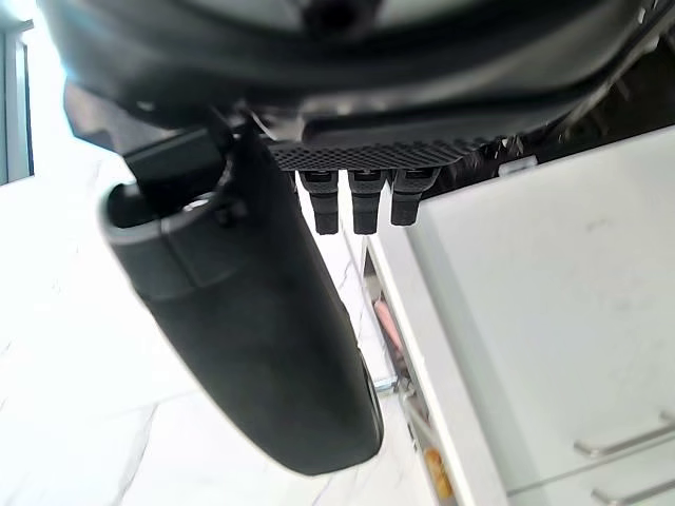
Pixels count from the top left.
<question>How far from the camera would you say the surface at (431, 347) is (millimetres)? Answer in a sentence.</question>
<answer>The surface at (431, 347) sits 414 millimetres from the camera.</answer>
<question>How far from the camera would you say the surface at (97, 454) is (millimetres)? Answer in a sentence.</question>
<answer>The surface at (97, 454) sits 908 millimetres from the camera.</answer>
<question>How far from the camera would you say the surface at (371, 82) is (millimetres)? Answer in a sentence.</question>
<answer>The surface at (371, 82) sits 45 millimetres from the camera.</answer>
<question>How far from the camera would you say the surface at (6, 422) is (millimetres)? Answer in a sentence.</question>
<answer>The surface at (6, 422) sits 930 millimetres from the camera.</answer>
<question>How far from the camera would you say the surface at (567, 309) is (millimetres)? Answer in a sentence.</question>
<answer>The surface at (567, 309) sits 458 millimetres from the camera.</answer>
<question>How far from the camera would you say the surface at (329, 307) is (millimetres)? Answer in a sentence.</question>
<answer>The surface at (329, 307) sits 66 millimetres from the camera.</answer>
